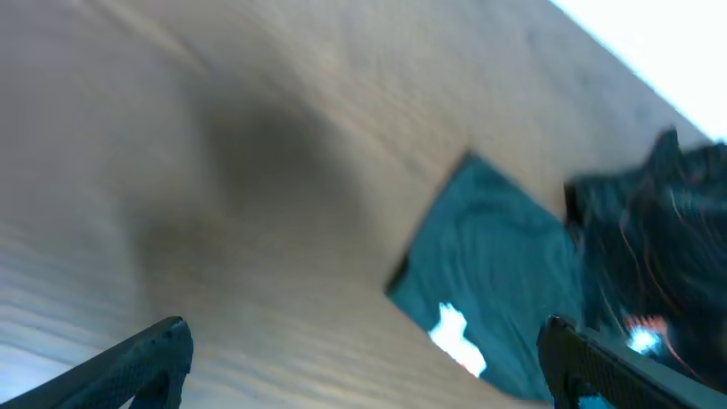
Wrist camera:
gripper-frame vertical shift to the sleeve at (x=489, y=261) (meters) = down 0.115
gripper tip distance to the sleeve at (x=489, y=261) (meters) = 0.254
